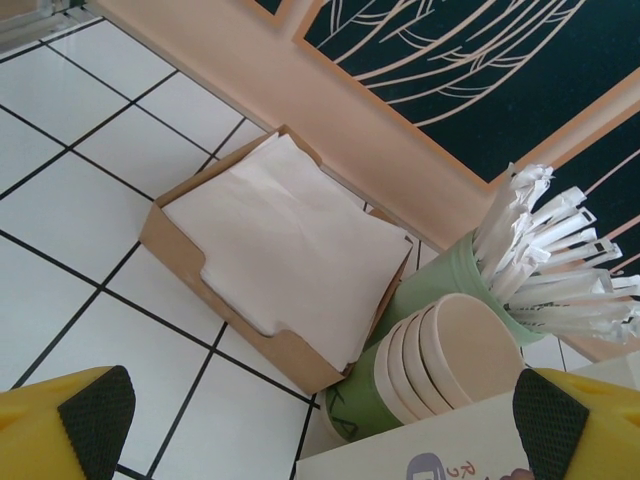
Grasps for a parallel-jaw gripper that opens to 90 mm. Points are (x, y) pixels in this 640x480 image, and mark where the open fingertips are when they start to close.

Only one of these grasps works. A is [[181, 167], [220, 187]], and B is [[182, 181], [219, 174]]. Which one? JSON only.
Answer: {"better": "A", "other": "slips"}

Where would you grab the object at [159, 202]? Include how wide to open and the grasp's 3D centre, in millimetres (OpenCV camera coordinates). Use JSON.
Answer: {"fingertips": [[153, 184], [203, 206]], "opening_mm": 44, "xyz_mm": [-119, -40, 337]}

